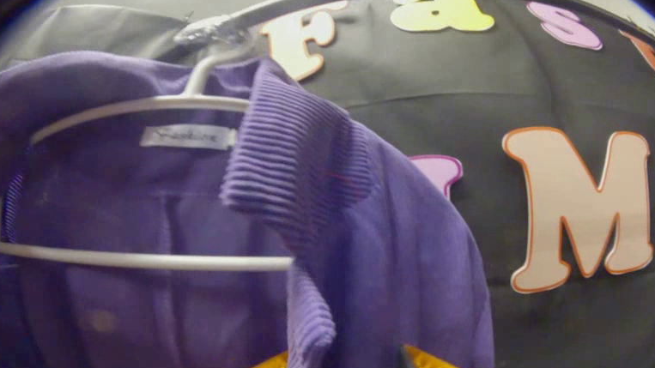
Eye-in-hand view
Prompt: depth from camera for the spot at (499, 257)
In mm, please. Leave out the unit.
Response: 360

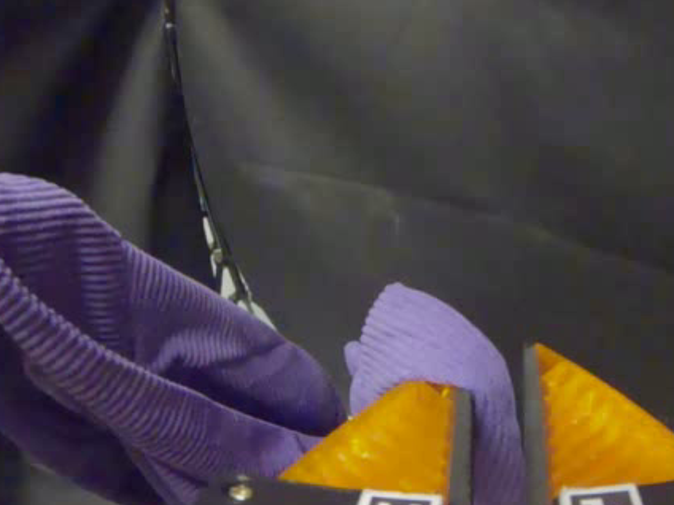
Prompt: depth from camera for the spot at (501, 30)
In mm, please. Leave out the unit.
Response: 375

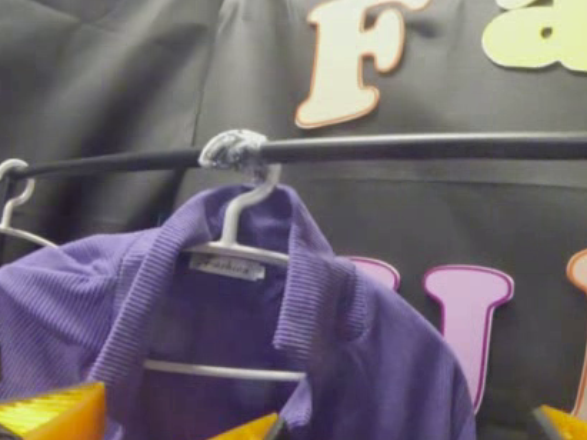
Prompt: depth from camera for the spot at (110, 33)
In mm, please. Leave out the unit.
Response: 798

